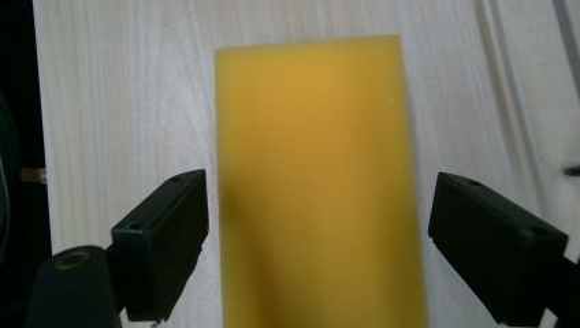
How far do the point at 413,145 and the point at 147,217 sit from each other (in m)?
0.115

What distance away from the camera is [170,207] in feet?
0.242

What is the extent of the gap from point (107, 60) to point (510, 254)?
178 millimetres

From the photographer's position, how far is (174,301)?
0.243ft

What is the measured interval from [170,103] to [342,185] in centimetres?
9.7

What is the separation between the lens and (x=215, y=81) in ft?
0.476

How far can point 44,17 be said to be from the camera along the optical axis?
0.154 meters

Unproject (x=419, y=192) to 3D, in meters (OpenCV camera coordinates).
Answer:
(0.059, 0.013, 0.134)

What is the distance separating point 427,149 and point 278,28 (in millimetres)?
92

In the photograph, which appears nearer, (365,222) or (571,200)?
(365,222)

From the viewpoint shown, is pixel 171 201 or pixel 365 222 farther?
pixel 365 222

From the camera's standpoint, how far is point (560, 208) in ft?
0.428

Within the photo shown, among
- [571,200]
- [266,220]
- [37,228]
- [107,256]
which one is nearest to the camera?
[107,256]

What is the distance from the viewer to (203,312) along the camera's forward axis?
0.135 m

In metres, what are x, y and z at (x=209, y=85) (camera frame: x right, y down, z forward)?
(-0.039, -0.038, 0.145)

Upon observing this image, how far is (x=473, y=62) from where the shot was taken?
0.139 metres

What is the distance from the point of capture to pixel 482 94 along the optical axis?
137mm

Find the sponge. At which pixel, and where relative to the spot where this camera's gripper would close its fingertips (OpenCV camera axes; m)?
(318, 185), offset (0.000, 0.000, -0.020)
